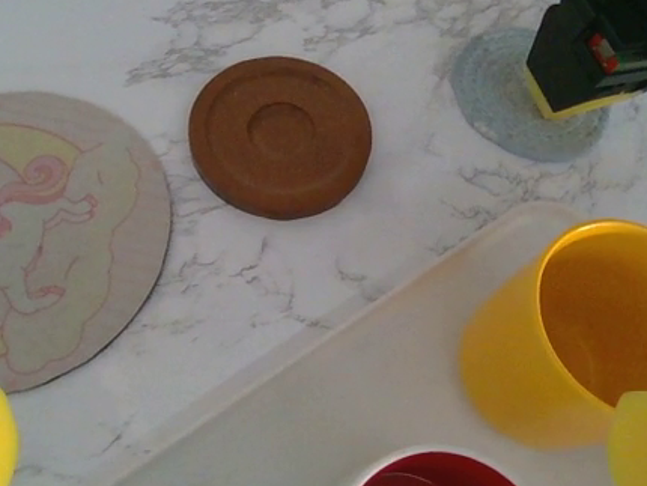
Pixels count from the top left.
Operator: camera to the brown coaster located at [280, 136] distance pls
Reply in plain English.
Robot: The photo places the brown coaster located at [280, 136] at a depth of 351 millimeters.
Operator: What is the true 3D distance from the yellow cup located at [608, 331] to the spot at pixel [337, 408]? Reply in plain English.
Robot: The spot at pixel [337, 408] lies at a distance from the yellow cup located at [608, 331] of about 139 millimeters.
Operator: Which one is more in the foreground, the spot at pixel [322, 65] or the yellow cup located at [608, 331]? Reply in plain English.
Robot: Comparing the spot at pixel [322, 65] with the yellow cup located at [608, 331], the nearer to the camera is the yellow cup located at [608, 331].
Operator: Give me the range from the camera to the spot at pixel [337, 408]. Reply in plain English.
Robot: The distance between the lens and the spot at pixel [337, 408] is 291 millimeters.
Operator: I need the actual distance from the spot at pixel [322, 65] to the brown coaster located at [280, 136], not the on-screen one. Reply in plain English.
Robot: The straight-line distance between the spot at pixel [322, 65] and the brown coaster located at [280, 136] is 68 millimeters.
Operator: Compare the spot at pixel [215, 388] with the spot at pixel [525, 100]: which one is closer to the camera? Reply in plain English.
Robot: Checking the spot at pixel [215, 388] against the spot at pixel [525, 100], the one with less depth is the spot at pixel [215, 388].
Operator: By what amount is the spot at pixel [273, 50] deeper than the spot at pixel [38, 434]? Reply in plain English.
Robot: Measured from the camera, the spot at pixel [273, 50] sits behind the spot at pixel [38, 434] by 113 millimeters.
